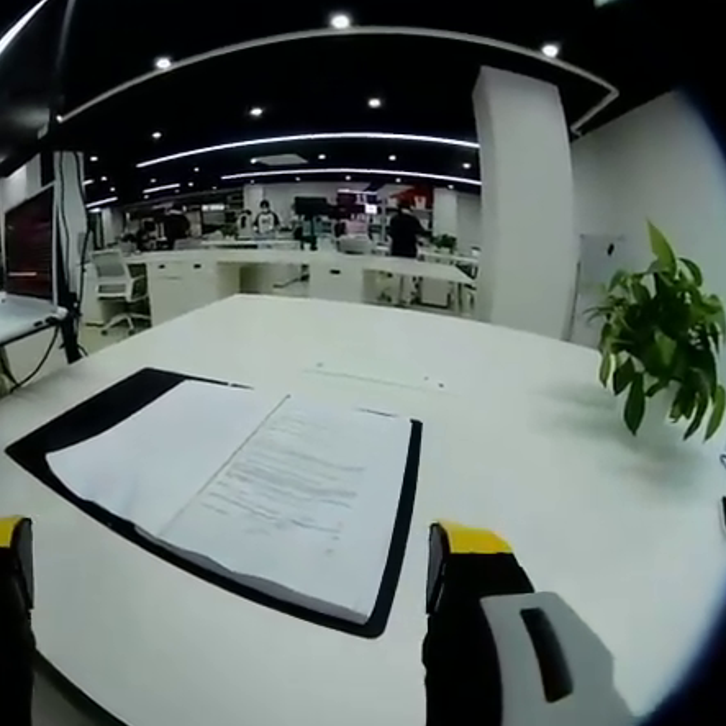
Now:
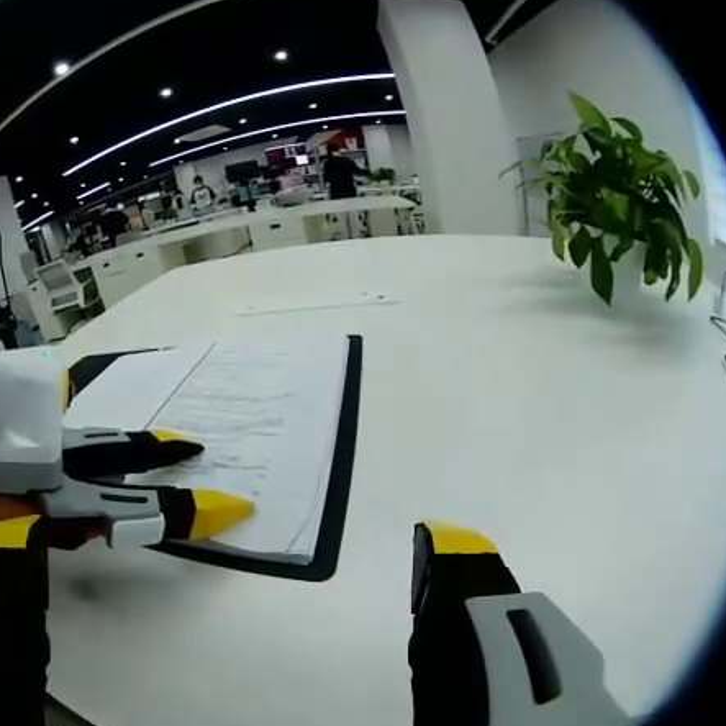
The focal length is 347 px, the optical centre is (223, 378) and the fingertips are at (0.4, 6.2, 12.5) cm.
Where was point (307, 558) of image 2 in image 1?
[364, 618]
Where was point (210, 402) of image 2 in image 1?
[285, 457]
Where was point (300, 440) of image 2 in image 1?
[368, 515]
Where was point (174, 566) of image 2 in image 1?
[237, 603]
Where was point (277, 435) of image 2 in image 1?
[349, 506]
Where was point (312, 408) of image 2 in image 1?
[379, 487]
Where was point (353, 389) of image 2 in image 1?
[411, 473]
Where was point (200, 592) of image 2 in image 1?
[263, 631]
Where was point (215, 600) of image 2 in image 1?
[276, 640]
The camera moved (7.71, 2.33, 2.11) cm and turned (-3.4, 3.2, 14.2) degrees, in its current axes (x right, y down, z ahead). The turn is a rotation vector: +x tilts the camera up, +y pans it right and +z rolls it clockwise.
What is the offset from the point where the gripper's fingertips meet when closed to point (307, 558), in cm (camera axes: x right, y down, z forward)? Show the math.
In image 1: (364, 618)
Lens distortion: too large to triangulate
Estimated depth ~ 18.0 cm
Right of the camera ~ 4.9 cm
Down from the camera ~ 10.5 cm
Offset = (right, down, depth) - fingertips = (4.9, 10.5, 18.0) - (0.4, 6.2, 12.5) = (4.5, 4.3, 5.5) cm
Between the fingers? no
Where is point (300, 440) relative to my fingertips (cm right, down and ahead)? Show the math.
In image 1: (368, 515)
Lens distortion: too large to triangulate
Estimated depth ~ 26.7 cm
Right of the camera ~ 6.1 cm
Down from the camera ~ 4.9 cm
Offset = (right, down, depth) - fingertips = (6.1, 4.9, 26.7) - (0.4, 6.2, 12.5) = (5.7, -1.3, 14.2) cm
Between the fingers? no
